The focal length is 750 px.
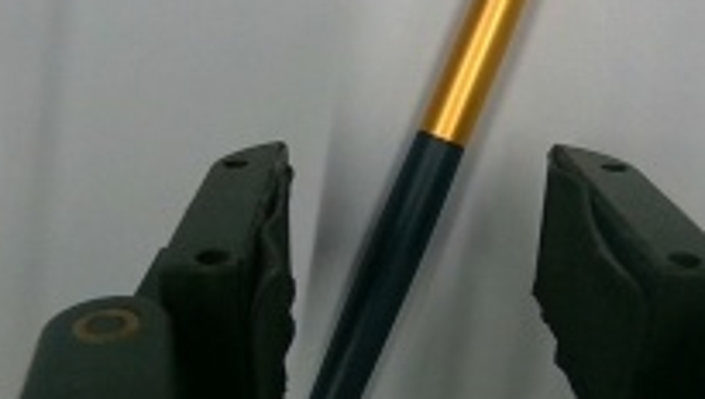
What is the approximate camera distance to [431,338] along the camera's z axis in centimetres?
11.9

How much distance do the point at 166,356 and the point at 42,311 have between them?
0.220ft

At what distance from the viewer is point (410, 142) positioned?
117 mm

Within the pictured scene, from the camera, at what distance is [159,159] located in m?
0.121

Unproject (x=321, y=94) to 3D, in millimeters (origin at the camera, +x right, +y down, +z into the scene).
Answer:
(-5, -16, 118)

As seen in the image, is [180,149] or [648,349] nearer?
[648,349]

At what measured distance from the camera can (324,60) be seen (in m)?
0.118

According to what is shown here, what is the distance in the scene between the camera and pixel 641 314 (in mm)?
66

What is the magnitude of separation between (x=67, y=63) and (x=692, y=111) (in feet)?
0.322

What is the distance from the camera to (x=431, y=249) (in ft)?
0.388

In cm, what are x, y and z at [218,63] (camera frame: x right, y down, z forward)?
(-2.1, -2.1, 11.9)

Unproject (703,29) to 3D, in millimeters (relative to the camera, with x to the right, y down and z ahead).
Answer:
(53, -25, 112)

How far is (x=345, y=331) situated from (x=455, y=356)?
18mm

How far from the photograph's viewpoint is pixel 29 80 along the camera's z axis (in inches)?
4.82

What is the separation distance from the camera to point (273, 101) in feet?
0.390

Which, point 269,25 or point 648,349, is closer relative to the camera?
point 648,349

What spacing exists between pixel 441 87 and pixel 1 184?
0.241 feet

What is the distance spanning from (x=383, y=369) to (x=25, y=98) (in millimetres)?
73

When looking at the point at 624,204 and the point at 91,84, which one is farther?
the point at 91,84

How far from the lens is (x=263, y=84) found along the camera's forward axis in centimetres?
11.9

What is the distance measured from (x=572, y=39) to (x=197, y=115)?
0.059 metres
